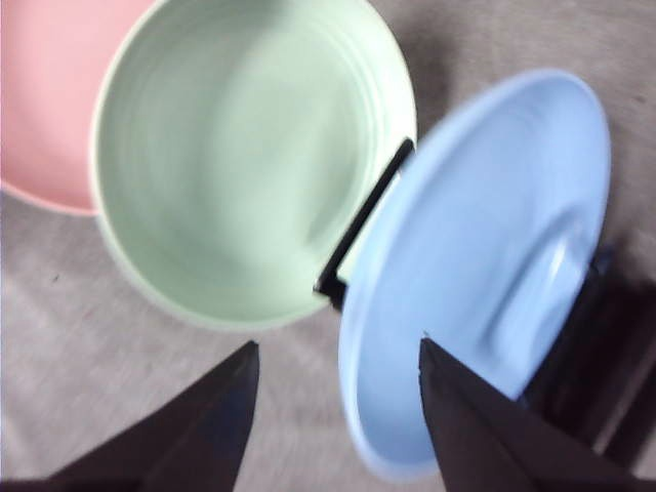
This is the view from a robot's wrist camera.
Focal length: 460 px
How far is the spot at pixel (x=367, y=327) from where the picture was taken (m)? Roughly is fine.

It's roughly 0.19 meters from the lens.

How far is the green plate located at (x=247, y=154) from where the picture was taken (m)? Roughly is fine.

It's roughly 0.27 meters from the lens.

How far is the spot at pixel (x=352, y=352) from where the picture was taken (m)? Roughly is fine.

It's roughly 0.17 meters from the lens.

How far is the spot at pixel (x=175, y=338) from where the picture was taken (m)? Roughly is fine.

It's roughly 0.35 meters from the lens.

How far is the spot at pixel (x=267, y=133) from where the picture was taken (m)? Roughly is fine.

It's roughly 0.27 meters from the lens.

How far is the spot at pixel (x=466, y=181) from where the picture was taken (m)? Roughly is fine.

It's roughly 0.22 meters from the lens.

